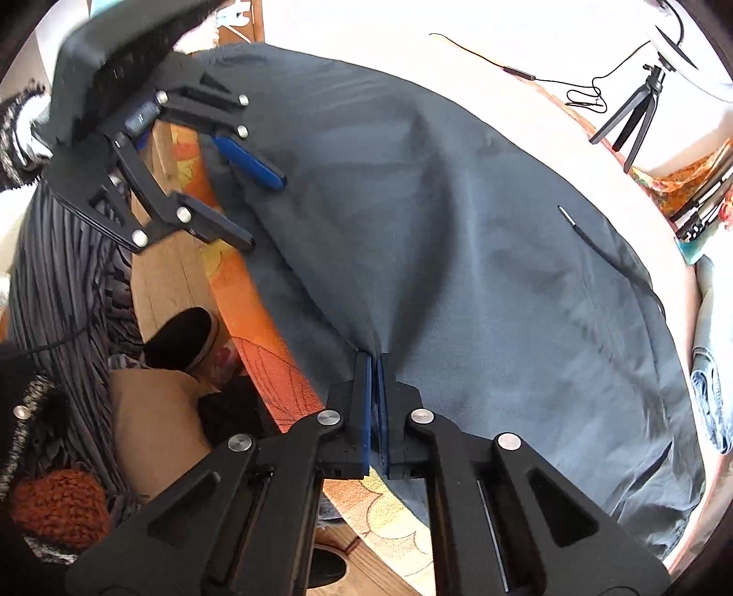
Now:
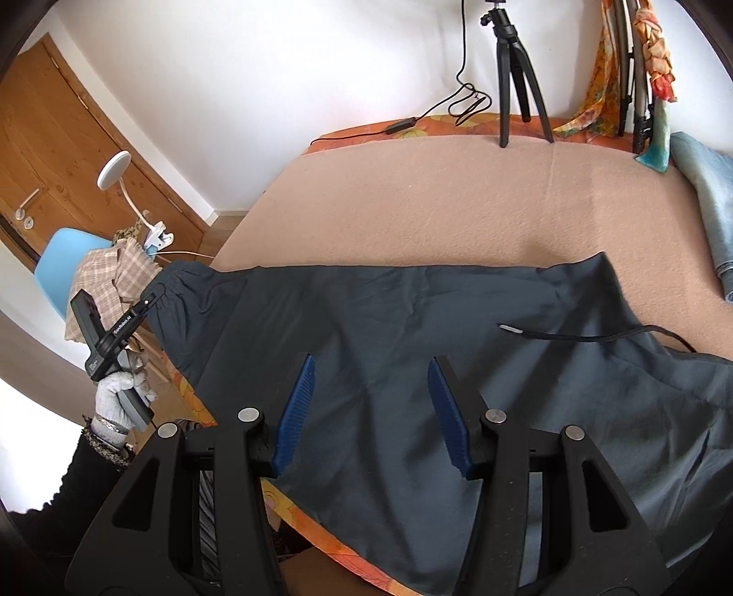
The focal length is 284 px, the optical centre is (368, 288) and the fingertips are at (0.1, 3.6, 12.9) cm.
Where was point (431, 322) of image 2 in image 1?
[502, 159]
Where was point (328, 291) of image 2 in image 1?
[418, 95]
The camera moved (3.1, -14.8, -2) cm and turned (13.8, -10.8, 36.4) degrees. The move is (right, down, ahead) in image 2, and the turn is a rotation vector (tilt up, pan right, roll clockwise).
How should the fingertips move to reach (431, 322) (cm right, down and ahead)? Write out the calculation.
Match in image 1: (502, 159)
Lens distortion: too large to triangulate
Depth by eye ~ 23.4 cm
Right of the camera = (x - centre x) * depth / focal length = (431 - 368) * 23.4 / 284 = 5.2 cm
Down from the camera = (y - centre y) * depth / focal length = (322 - 288) * 23.4 / 284 = 2.8 cm
From the fingertips = (right, down, depth) - fingertips = (5.2, 2.8, 23.4) - (0.1, 3.6, 12.9) = (5.1, -0.8, 10.5) cm
Between the fingers? no
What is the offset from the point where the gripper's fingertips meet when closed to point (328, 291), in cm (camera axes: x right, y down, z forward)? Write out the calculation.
Match in image 1: (418, 95)
Lens distortion: too large to triangulate
Depth by eye ~ 29.8 cm
Right of the camera = (x - centre x) * depth / focal length = (328 - 368) * 29.8 / 284 = -4.2 cm
Down from the camera = (y - centre y) * depth / focal length = (291 - 288) * 29.8 / 284 = 0.3 cm
From the fingertips = (right, down, depth) - fingertips = (-4.2, 0.3, 29.8) - (0.1, 3.6, 12.9) = (-4.3, -3.3, 16.9) cm
Between the fingers? no
